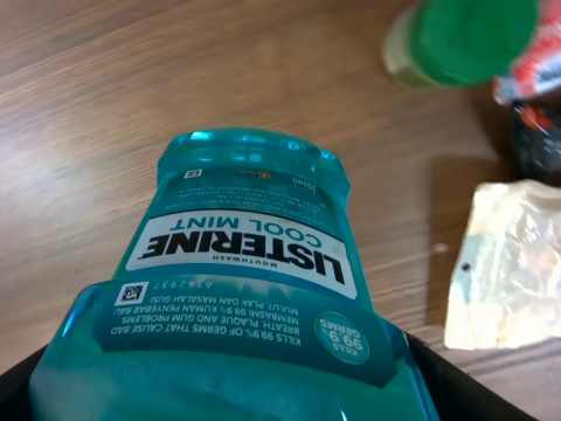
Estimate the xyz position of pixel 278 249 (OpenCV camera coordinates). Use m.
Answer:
(-0.001, 0.009, 0.091)

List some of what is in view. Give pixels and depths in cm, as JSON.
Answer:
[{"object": "green-capped container", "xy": [465, 34], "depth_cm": 23.9}, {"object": "red packet", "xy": [554, 53], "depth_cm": 28.9}, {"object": "teal mouthwash bottle", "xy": [243, 269], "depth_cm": 8.3}, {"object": "pale plastic bag", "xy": [540, 263], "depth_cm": 33.3}]

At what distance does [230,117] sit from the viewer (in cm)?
32.6

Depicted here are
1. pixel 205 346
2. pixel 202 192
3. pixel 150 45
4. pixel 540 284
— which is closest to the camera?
pixel 205 346

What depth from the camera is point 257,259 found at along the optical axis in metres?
0.086

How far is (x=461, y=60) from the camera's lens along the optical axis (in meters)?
0.242

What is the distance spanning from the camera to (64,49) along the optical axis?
0.307 m

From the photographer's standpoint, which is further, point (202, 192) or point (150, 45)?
point (150, 45)

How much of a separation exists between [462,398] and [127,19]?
13.54 inches

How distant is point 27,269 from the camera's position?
35.4 centimetres

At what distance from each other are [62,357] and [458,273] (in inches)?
13.47

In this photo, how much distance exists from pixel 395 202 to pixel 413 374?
286 millimetres

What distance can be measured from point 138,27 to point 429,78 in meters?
0.232

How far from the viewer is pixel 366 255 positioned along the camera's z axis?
0.360 meters

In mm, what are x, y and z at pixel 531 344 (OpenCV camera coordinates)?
(238, 128, 388)

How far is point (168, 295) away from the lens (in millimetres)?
69

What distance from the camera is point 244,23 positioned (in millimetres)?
309

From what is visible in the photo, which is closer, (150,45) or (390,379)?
(390,379)
